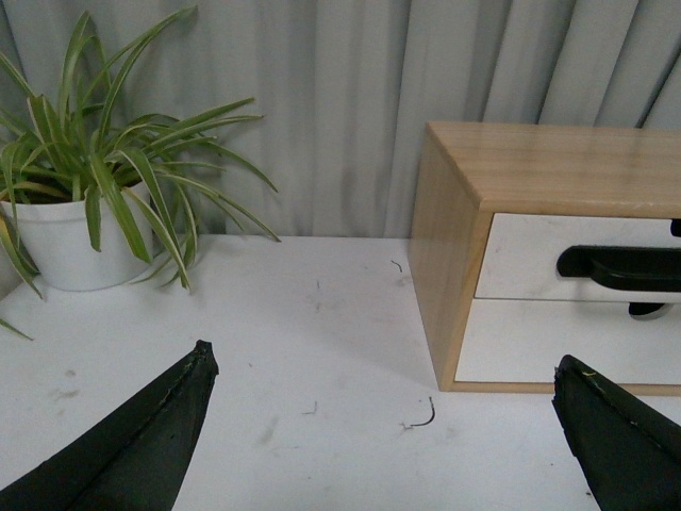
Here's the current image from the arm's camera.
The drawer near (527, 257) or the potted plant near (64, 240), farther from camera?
the potted plant

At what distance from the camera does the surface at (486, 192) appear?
32.7cm

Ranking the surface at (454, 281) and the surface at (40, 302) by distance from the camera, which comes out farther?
the surface at (40, 302)

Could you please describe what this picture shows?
A leafy green plant in a white pot stands on the left and a wooden cabinet with white drawer fronts and black handles stands on the right, with two dark gripper fingers reaching in from the bottom of the view.

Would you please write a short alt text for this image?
A robot gripper's view of a potted plant and a small wooden drawer unit in front of a curtain.

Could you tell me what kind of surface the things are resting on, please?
A white, scuffed surface

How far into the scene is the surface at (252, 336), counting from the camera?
49.6cm

